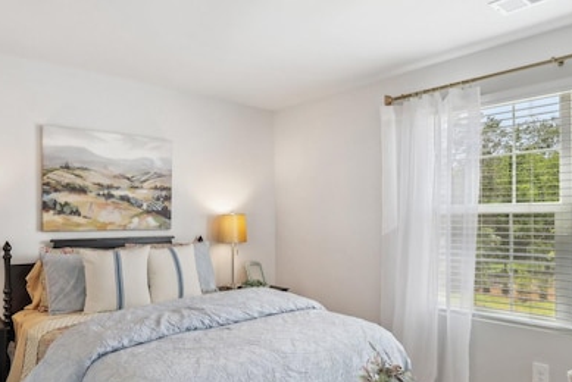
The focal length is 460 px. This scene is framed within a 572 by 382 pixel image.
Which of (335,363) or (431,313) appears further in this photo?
(431,313)

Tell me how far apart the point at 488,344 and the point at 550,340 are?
38 cm

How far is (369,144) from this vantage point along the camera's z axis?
3906mm

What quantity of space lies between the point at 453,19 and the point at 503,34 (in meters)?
0.45

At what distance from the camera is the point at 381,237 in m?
3.74

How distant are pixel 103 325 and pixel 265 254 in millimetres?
2500

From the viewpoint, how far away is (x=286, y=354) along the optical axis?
205cm

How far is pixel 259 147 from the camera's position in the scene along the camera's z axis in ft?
15.3

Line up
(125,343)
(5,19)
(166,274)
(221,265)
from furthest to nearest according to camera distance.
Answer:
(221,265) > (166,274) > (5,19) > (125,343)

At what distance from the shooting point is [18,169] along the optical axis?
315cm

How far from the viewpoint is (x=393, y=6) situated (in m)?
2.61

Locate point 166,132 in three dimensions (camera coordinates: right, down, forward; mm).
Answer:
(-1043, -498, 3967)

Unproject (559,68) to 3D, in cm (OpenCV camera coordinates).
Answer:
(163, -73, 290)

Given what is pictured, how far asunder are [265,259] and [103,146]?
193 cm

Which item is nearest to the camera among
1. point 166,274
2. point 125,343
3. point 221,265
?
point 125,343

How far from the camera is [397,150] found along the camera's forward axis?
11.8 feet

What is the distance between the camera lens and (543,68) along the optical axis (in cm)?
297

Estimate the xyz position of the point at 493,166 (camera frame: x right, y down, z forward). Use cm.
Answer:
(140, -16, 322)

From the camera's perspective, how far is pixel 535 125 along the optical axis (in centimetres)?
303

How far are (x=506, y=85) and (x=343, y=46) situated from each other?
1.09 meters

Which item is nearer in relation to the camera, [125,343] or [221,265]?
[125,343]

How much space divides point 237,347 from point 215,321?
402mm

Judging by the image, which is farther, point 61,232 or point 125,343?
point 61,232
